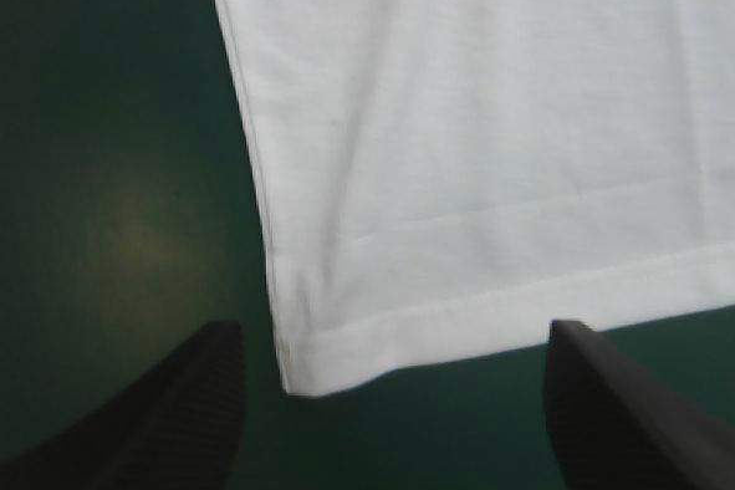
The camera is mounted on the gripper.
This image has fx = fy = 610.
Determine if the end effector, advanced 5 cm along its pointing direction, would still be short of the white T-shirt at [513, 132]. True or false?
True
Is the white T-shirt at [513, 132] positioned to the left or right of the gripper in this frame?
Should be right.
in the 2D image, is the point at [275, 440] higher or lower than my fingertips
In the 2D image, the point at [275, 440] appears lower than the fingertips.
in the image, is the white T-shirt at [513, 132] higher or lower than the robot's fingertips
The white T-shirt at [513, 132] is higher in the image.
